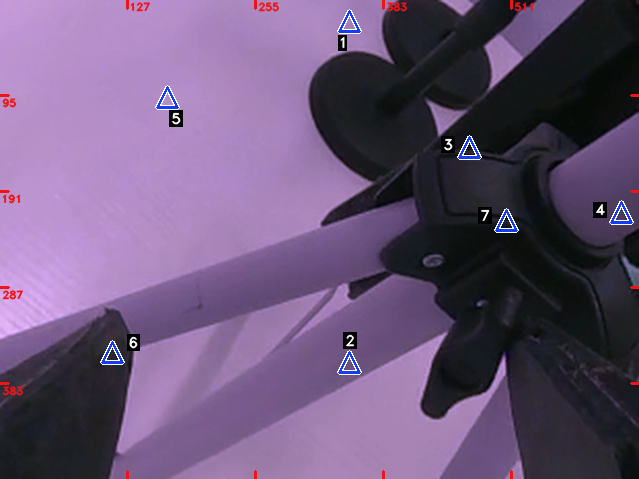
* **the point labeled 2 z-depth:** 0.220 meters
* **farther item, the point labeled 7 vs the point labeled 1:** the point labeled 1
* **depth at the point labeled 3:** 0.273 meters
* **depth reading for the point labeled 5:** 0.508 meters
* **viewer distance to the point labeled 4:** 0.151 meters
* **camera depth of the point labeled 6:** 0.141 meters
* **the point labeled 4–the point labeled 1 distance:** 0.523 meters
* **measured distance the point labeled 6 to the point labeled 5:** 0.387 meters
